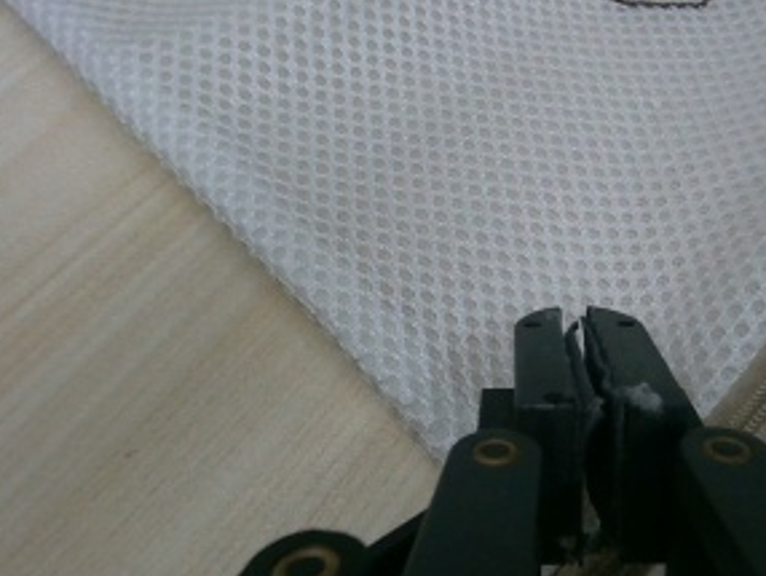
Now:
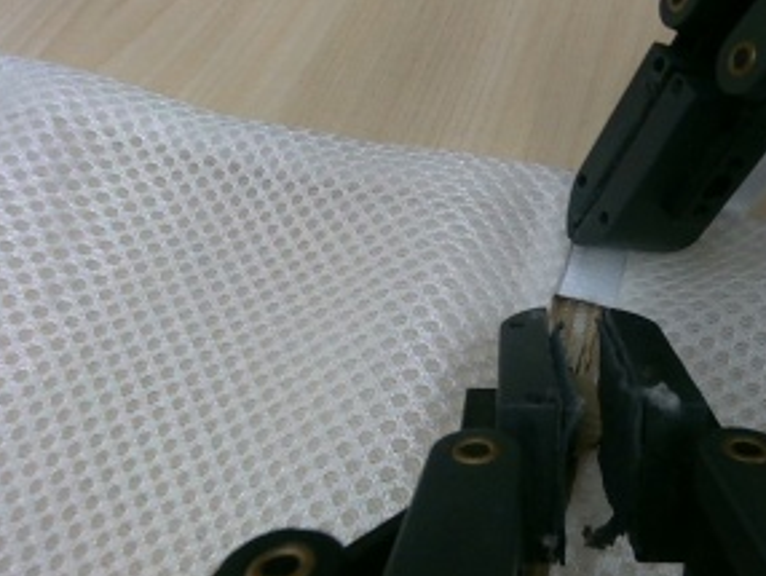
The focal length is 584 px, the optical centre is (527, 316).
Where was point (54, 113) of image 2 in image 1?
out of view
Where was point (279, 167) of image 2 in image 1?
out of view
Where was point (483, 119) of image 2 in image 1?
out of view
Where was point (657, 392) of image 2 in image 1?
on the gripper
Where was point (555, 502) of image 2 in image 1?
on the gripper
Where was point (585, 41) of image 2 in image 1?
out of view
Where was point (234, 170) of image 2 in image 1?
out of view
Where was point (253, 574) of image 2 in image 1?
on the gripper
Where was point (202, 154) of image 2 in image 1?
out of view
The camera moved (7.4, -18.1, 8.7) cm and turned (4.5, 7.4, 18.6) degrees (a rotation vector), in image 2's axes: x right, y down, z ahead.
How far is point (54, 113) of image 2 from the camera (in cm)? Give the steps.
In image 1: out of view, so can't triangulate
Estimated depth ≈ 13.9 cm
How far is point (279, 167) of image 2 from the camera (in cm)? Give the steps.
In image 1: out of view, so can't triangulate
Estimated depth ≈ 14.0 cm
